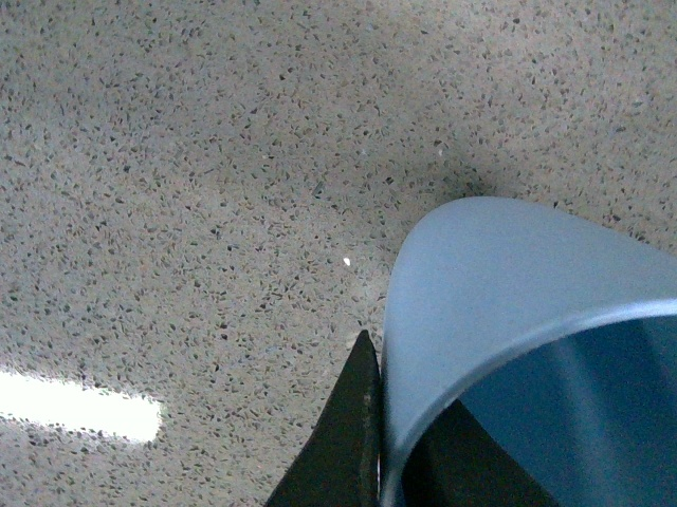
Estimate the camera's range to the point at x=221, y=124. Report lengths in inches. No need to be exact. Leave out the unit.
7

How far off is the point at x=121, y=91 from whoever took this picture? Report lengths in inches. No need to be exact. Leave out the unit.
7

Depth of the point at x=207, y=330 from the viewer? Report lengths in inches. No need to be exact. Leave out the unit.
7

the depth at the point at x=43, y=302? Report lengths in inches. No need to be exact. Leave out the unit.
7

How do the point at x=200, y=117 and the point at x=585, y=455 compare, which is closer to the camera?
point at x=585, y=455

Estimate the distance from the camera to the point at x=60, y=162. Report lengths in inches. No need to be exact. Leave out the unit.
7

